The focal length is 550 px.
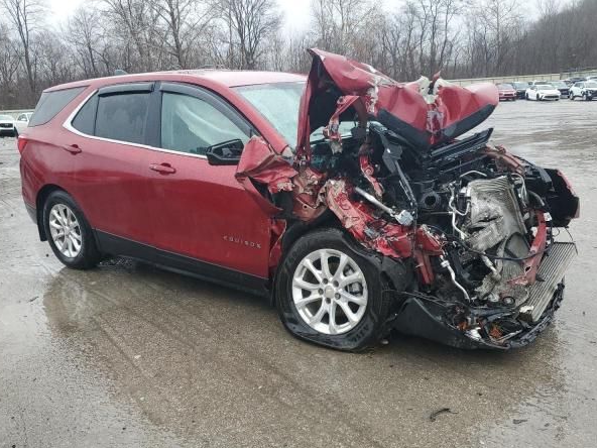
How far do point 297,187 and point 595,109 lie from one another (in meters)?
32.1

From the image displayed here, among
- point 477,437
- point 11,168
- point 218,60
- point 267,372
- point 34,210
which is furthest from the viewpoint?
point 218,60

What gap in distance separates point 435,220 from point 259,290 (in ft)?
4.36

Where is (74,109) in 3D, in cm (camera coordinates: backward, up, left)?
(-512, 108, 211)

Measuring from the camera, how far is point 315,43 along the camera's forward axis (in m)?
56.2

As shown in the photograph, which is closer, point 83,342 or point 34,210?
point 83,342

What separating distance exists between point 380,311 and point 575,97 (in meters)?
46.0

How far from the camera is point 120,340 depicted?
3.84 metres

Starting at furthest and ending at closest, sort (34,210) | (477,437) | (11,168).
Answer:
(11,168) > (34,210) > (477,437)

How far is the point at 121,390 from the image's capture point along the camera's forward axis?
10.4ft

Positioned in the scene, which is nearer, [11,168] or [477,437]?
[477,437]

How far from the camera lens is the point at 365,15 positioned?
51.7 metres

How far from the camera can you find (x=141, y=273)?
5224mm

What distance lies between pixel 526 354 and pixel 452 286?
67cm

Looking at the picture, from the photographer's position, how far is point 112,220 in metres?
4.72

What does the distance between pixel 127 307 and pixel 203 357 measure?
3.90ft

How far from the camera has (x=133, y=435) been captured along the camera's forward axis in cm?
276

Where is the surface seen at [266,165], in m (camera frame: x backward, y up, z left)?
(-3.45, 0.37, 0.20)

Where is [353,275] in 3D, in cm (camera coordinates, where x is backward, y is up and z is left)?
(-336, -32, -34)

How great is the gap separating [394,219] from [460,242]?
420 millimetres

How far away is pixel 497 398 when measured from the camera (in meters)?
2.95

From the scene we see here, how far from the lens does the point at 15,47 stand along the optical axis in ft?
193

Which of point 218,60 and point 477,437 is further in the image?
point 218,60
